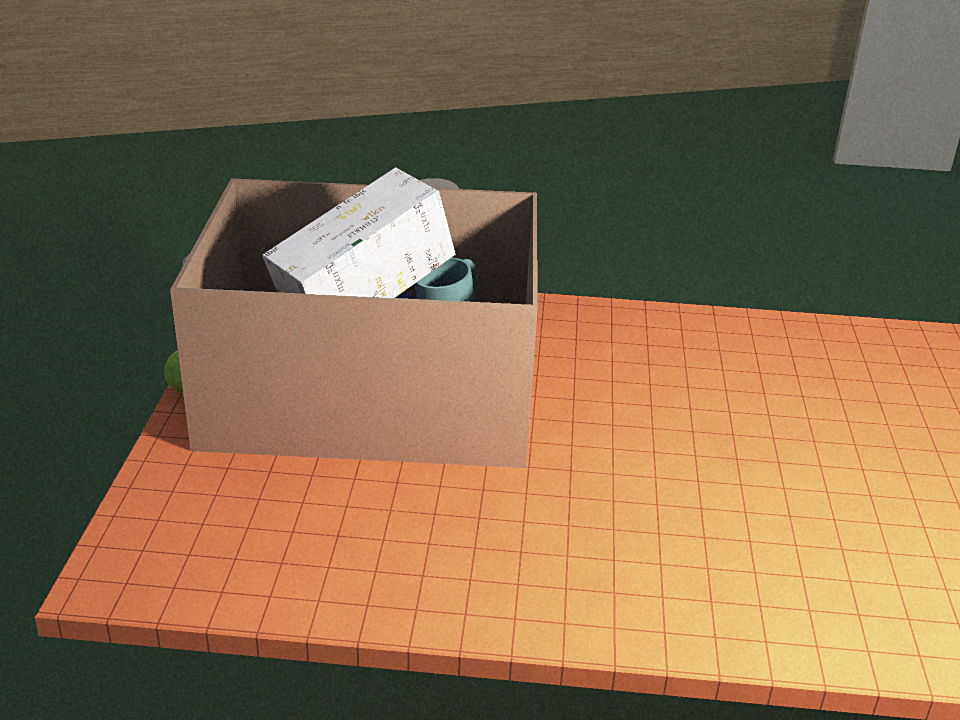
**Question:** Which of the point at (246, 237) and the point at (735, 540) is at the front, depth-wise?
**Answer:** the point at (735, 540)

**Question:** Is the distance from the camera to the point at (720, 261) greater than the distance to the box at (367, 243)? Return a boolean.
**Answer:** true

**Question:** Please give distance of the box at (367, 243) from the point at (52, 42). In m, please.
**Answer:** 3.03 m

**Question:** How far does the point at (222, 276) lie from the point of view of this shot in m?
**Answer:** 1.46 m

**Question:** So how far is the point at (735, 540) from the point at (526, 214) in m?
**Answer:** 0.51 m

